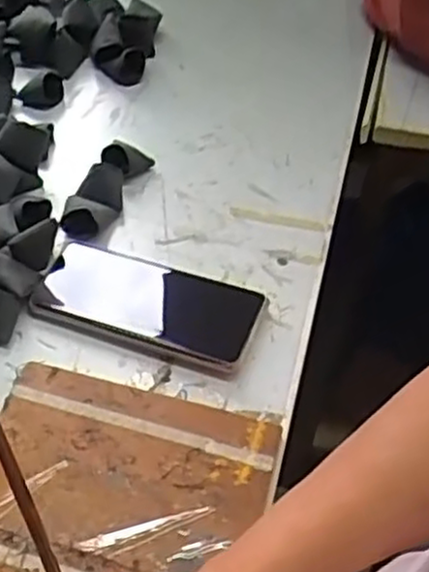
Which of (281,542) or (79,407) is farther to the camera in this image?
(79,407)

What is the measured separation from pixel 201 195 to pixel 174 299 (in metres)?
0.12

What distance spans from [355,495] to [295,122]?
0.45 m

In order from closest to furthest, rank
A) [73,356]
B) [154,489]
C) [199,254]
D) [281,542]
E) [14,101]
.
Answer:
[281,542]
[154,489]
[73,356]
[199,254]
[14,101]

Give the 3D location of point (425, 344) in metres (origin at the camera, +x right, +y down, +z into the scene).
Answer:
(0.323, 0.095, 1.205)

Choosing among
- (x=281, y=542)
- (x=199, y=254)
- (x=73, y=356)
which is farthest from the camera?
(x=199, y=254)

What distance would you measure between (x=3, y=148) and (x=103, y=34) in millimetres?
199

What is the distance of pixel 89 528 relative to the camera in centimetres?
41.8

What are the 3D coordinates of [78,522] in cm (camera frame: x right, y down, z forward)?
(-7.9, 13.9, 42.0)

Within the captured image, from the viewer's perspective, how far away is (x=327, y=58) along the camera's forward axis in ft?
2.58

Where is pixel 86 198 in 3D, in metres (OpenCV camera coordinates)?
(-0.104, -0.070, 0.607)

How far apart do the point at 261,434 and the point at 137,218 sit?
0.754 feet

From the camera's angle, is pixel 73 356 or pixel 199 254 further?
pixel 199 254

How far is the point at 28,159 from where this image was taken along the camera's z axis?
2.057 feet

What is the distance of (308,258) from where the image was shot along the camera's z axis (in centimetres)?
59.8

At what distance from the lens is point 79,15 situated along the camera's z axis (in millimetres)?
752

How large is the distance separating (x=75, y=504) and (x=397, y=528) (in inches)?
7.39

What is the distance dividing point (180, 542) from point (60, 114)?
432 millimetres

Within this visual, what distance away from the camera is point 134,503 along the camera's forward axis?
43.3 cm

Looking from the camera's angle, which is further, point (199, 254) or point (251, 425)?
point (199, 254)

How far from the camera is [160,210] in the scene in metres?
0.63

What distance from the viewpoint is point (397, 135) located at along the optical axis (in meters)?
0.70

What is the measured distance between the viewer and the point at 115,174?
2.025ft
